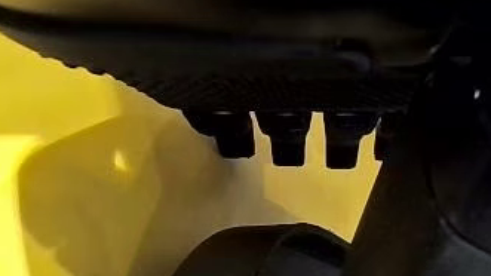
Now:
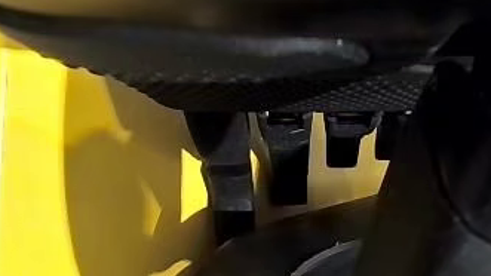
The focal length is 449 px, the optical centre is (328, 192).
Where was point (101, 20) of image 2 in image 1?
on the gripper
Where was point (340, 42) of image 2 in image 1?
on the gripper
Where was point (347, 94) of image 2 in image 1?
on the gripper
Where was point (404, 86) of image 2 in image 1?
on the gripper
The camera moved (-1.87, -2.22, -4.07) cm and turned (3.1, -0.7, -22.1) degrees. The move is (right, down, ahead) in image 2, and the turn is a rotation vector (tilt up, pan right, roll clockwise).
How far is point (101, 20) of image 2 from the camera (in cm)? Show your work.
Same point in image 1: it moves with the camera, so can't triangulate
Depth ≈ 5.0 cm
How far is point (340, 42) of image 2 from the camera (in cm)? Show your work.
Same point in image 1: it moves with the camera, so can't triangulate
Depth ≈ 5.3 cm
